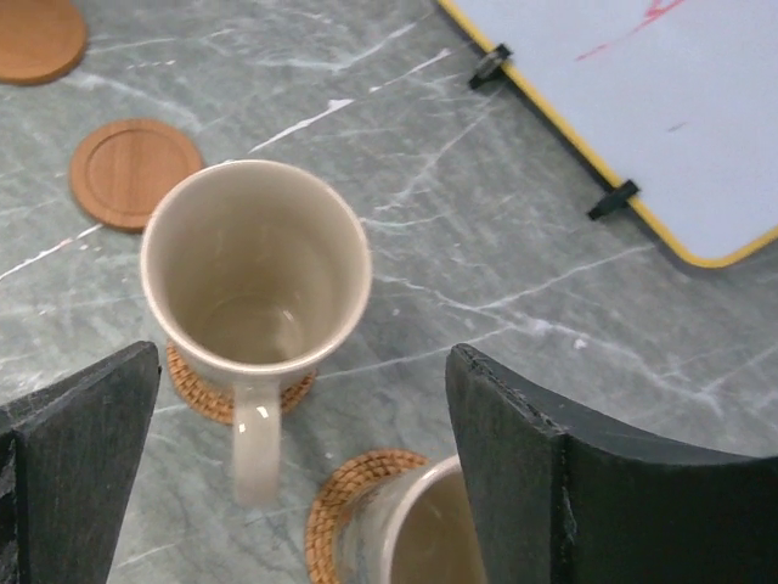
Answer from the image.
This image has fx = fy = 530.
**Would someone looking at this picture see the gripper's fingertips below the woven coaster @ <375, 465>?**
no

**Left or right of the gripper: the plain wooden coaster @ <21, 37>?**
left

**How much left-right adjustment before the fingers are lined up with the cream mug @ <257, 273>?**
3.2 centimetres to the left

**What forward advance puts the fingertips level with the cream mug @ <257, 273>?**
12.3 centimetres

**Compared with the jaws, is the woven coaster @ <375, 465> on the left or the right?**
right

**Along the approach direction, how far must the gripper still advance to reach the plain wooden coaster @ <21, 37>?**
31.5 centimetres

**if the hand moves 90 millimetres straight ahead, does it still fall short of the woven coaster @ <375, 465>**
no

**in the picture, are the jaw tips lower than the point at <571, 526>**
no

